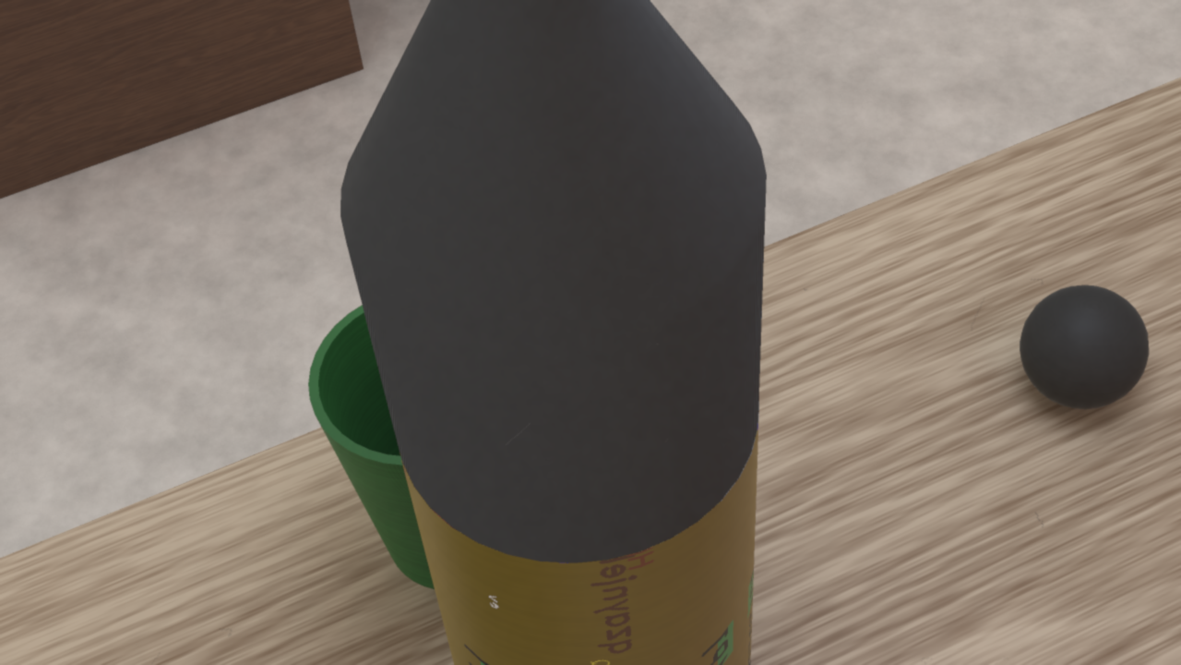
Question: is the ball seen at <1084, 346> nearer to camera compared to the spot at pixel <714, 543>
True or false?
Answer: false

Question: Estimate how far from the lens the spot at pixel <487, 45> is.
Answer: 29.4 cm

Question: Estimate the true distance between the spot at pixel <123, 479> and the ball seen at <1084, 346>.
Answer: 135.0 cm

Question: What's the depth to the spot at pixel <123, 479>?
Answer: 172.5 cm

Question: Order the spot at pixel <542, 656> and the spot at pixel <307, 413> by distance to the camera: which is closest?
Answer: the spot at pixel <542, 656>

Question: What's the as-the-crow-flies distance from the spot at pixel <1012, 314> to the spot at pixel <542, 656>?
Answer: 27.4 cm

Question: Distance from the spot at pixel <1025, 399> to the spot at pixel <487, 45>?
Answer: 34.7 cm

